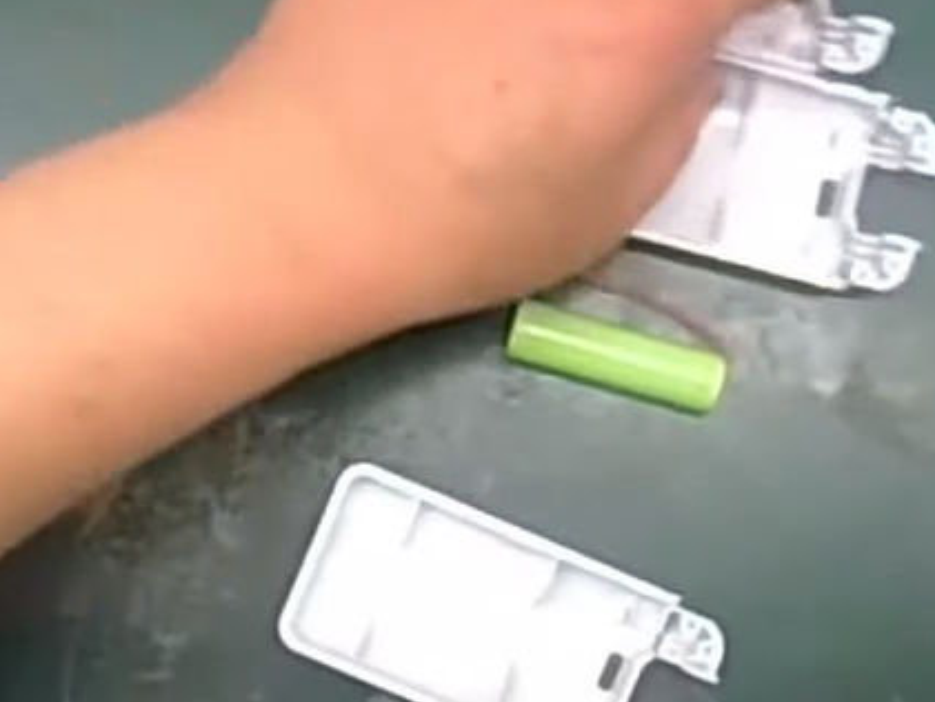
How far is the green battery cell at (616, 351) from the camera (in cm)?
38.4
